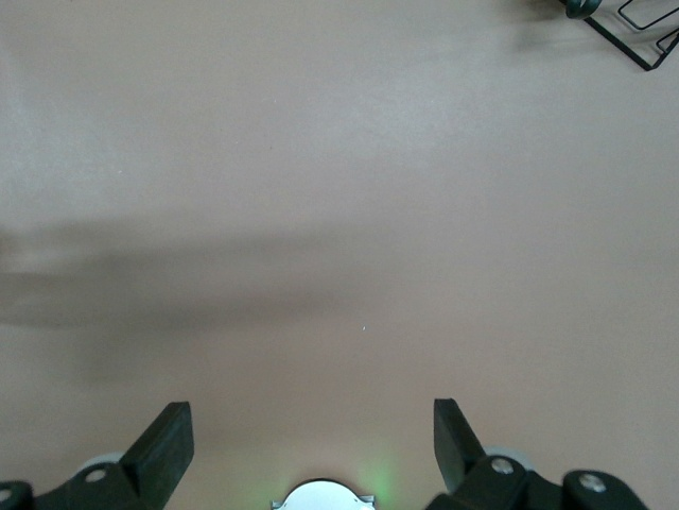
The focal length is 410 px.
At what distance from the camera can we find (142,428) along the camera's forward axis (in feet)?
2.330

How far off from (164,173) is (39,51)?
0.236m

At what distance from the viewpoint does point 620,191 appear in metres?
0.605

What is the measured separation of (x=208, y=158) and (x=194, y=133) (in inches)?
1.60

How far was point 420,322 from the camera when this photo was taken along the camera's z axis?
25.85 inches

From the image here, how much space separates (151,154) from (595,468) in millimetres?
900

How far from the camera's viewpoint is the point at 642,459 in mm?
704

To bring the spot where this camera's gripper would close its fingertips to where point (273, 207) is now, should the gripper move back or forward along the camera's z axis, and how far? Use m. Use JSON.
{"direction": "forward", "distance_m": 0.457}

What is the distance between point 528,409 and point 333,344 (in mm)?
349

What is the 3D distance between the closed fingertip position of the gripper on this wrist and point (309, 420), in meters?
0.581

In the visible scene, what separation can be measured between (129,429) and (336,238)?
0.497m

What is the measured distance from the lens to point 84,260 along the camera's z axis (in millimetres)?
644

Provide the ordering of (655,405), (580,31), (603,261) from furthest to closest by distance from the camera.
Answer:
1. (655,405)
2. (603,261)
3. (580,31)

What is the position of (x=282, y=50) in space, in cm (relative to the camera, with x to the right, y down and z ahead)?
(-8.3, -28.8, 57.0)

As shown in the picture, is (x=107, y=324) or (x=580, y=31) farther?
(x=107, y=324)

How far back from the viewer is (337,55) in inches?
22.47

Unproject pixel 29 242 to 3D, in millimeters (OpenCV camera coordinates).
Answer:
(-492, -22, 639)

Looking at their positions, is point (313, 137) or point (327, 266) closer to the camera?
point (313, 137)

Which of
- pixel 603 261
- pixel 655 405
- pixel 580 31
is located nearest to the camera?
pixel 580 31

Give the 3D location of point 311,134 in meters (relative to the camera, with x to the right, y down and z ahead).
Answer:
(-0.045, -0.177, 0.595)

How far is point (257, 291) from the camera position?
2.134 ft

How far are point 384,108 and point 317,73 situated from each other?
106mm

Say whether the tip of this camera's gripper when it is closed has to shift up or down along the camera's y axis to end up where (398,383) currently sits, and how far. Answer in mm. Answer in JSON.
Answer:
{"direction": "down", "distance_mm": 150}

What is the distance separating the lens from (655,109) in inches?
22.75

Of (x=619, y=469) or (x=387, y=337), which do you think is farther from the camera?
(x=619, y=469)

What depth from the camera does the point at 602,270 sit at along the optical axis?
632 millimetres

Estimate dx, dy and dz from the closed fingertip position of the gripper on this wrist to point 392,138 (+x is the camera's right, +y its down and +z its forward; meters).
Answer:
(0.083, -0.231, 0.431)
